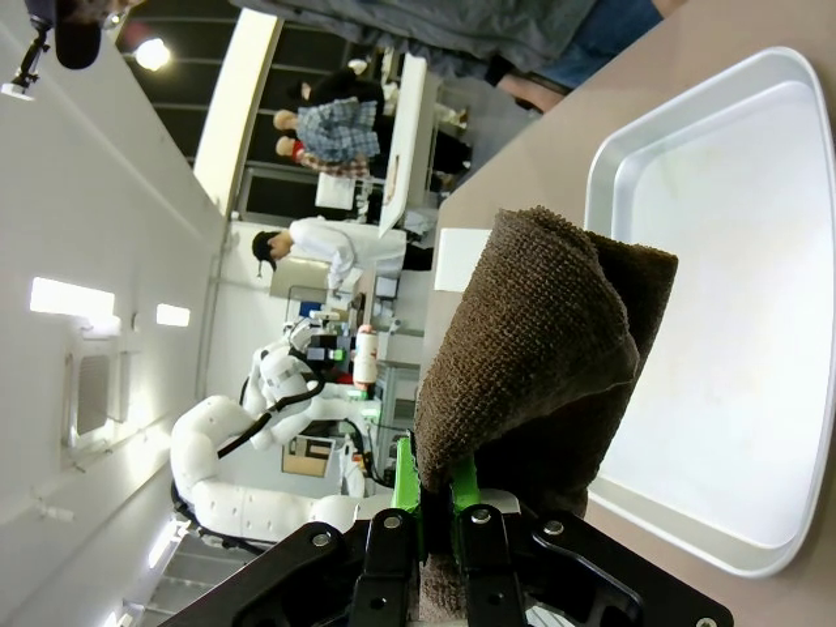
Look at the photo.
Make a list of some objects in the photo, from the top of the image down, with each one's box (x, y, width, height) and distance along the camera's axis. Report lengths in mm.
1. white tray: [587, 48, 248, 529], 290 mm
2. white paper: [435, 229, 56, 64], 784 mm

